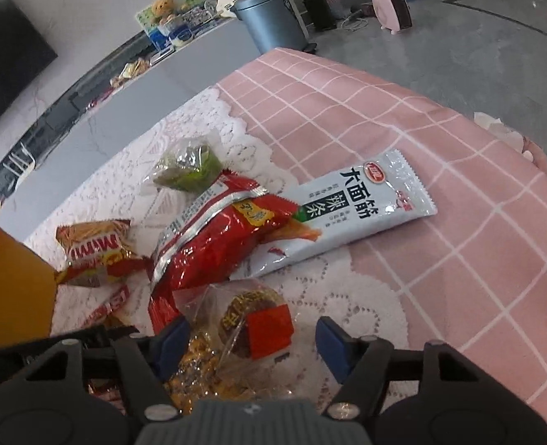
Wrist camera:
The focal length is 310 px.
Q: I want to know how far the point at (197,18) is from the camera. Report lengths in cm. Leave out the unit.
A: 135.3
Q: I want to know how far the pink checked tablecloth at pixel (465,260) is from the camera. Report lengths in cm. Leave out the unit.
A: 14.8
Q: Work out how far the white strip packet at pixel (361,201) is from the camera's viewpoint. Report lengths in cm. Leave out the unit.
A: 18.7
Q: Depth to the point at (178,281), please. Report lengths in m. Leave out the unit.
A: 0.186
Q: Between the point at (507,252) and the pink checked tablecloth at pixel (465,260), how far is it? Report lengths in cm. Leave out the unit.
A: 2.8
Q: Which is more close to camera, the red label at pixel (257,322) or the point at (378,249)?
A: red label at pixel (257,322)
